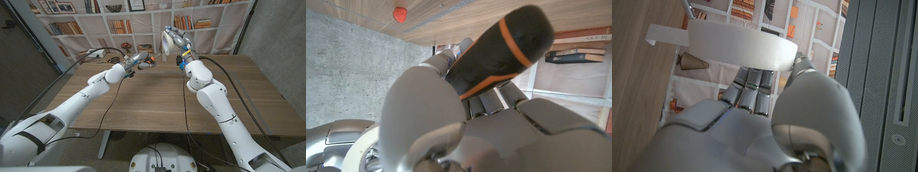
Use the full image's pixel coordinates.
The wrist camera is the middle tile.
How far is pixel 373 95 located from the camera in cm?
77.1

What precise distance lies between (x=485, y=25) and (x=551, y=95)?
313 mm

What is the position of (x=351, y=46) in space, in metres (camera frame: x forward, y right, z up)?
(0.644, -0.638, 0.238)

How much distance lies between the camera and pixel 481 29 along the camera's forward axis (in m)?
0.430

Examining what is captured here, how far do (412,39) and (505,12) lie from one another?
672 millimetres

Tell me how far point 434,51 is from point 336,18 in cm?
57.7

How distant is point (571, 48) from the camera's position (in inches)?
12.68

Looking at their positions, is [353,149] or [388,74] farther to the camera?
[388,74]

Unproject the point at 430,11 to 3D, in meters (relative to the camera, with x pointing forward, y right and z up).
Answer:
(0.358, -0.088, 0.240)

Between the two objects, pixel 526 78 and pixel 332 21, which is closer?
pixel 526 78

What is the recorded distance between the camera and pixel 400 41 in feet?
2.685

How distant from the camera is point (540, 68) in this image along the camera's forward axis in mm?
373

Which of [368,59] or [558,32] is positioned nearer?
[558,32]

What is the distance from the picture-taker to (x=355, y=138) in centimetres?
19.3

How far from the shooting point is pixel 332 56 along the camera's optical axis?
602mm

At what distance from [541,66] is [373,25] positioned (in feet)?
2.761

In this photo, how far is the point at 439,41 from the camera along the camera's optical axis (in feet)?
2.308
